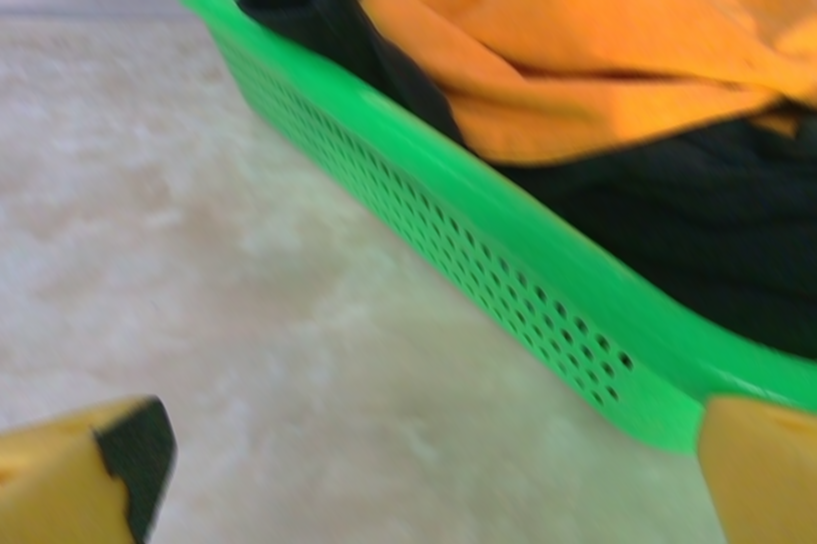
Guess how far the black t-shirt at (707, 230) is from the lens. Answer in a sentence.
The black t-shirt at (707, 230) appears at a camera distance of 15.1 centimetres.
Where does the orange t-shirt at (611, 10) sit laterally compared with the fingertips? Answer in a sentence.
With respect to the gripper tips, the lateral displacement of the orange t-shirt at (611, 10) is 5.9 centimetres to the right.
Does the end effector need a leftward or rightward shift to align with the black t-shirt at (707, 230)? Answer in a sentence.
From the hand's current position, the black t-shirt at (707, 230) is to the right.
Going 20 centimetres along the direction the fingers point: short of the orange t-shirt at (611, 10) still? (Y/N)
N
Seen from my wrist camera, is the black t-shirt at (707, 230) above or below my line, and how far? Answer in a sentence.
In the end effector's frame, the black t-shirt at (707, 230)'s up/down displacement from the approach line is 0.5 centimetres up.
